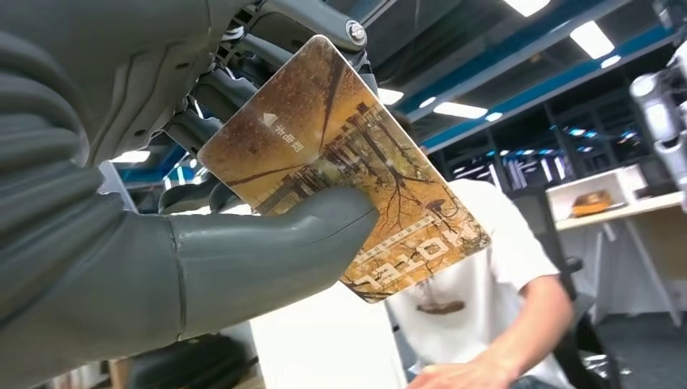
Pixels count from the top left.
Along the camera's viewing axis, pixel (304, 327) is 42.8 centimeters out.
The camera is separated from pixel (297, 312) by 42.7 centimeters.
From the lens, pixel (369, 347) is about 47.5 centimeters away.
